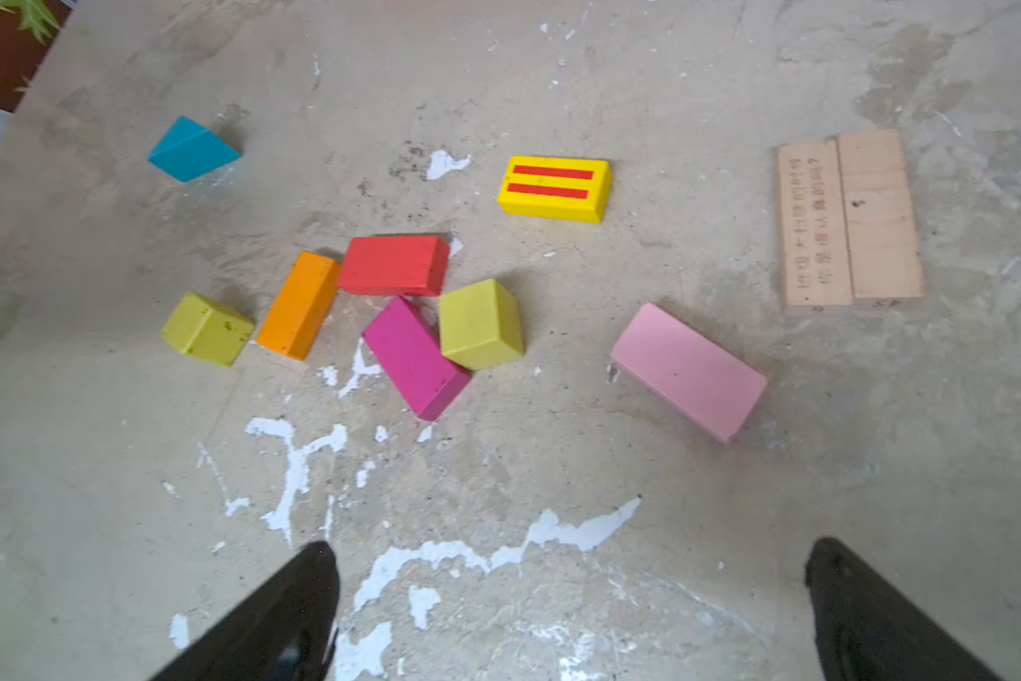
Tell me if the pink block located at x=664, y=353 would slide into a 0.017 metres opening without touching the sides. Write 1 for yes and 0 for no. 0
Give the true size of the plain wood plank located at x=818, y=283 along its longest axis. 0.073 metres
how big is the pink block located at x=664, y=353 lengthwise 0.059 metres
